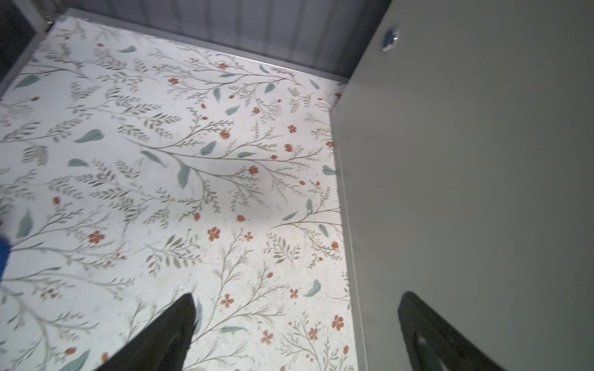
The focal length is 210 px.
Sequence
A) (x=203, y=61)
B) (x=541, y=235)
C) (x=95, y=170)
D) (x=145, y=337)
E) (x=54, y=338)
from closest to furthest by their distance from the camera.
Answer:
(x=145, y=337) < (x=541, y=235) < (x=54, y=338) < (x=95, y=170) < (x=203, y=61)

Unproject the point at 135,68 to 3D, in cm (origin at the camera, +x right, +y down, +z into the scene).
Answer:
(-26.7, -18.1, 34.2)

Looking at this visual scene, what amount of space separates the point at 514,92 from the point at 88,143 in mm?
444

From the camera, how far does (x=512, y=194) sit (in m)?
0.130

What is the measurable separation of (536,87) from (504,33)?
4.4 centimetres

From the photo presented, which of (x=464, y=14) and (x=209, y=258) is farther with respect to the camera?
(x=209, y=258)

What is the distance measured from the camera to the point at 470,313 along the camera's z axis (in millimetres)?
150

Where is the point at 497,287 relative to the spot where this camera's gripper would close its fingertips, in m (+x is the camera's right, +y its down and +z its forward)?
(0.131, 0.011, 0.041)

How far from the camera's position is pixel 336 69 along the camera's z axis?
49.6 cm

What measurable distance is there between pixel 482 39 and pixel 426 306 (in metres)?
0.181

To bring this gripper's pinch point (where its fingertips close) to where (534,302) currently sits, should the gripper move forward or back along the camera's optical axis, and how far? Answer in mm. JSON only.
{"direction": "forward", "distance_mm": 24}

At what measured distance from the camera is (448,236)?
169 mm

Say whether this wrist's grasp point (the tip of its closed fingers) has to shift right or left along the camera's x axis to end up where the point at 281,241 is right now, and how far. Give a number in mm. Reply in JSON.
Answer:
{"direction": "left", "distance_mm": 21}

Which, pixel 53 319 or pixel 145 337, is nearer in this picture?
pixel 145 337

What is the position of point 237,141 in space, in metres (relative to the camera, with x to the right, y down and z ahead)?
(-0.098, -0.068, 0.340)

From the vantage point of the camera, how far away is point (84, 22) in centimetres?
35.0

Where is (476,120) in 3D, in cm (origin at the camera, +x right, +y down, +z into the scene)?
(13.2, -4.5, 15.4)

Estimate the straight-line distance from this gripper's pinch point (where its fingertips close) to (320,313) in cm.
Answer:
21.1

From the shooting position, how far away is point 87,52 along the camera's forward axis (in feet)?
1.082

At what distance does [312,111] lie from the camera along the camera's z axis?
40.9cm

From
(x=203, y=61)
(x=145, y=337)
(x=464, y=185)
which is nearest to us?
(x=145, y=337)

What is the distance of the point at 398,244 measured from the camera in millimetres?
220

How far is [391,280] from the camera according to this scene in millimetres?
226

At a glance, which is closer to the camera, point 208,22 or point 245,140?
point 245,140

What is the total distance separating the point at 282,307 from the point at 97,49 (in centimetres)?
47.0

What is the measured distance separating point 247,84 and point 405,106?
0.288m

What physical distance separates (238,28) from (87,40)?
0.812ft
